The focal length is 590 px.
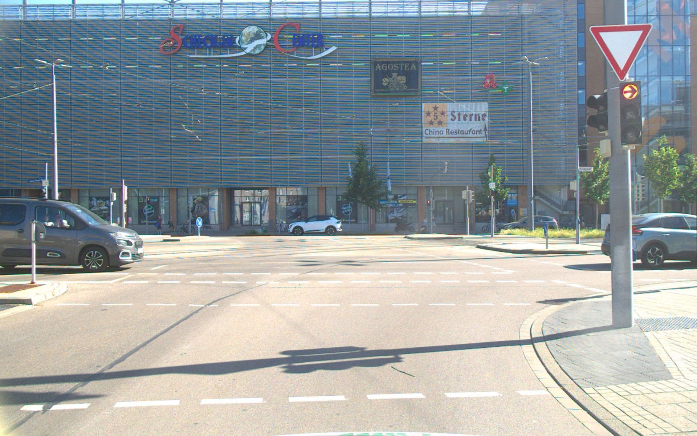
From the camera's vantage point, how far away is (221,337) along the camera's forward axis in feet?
24.0

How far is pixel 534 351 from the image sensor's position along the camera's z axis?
6.98 meters

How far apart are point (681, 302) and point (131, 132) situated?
201 ft

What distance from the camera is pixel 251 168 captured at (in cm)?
6281

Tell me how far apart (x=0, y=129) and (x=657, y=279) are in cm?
6795

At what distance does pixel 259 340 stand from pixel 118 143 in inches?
2431

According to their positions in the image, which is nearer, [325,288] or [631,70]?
[631,70]

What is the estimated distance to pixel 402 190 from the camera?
207 feet

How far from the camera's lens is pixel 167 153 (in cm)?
6288

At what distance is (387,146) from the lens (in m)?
62.5

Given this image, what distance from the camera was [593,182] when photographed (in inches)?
2134

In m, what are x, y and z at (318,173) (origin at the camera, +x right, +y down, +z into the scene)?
(-3.77, -4.11, 62.51)

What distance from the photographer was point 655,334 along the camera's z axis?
7382mm

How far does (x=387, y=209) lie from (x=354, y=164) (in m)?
10.0

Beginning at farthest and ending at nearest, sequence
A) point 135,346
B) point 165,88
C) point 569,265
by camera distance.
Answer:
1. point 165,88
2. point 569,265
3. point 135,346

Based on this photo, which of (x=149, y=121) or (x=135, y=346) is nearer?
(x=135, y=346)

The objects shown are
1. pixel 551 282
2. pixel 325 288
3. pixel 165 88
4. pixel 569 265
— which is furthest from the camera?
pixel 165 88

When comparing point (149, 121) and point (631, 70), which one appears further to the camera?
point (149, 121)

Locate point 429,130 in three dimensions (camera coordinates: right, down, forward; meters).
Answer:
(7.99, -8.47, 62.36)

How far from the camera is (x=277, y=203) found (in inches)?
2492

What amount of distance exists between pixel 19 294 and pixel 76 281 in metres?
3.03

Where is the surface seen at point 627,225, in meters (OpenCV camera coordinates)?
(7.89, 0.29, 16.92)

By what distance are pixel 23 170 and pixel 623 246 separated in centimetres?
6363
